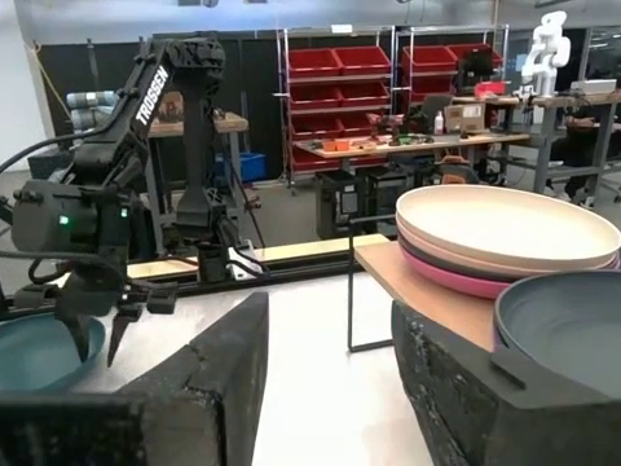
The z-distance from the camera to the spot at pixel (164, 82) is 56.2 cm.
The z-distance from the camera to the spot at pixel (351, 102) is 382.5 cm.
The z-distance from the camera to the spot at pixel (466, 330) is 32.7 cm.
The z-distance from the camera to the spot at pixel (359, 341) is 57.4 cm.
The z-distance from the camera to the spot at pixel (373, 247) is 50.0 cm.
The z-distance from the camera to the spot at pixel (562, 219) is 42.9 cm.
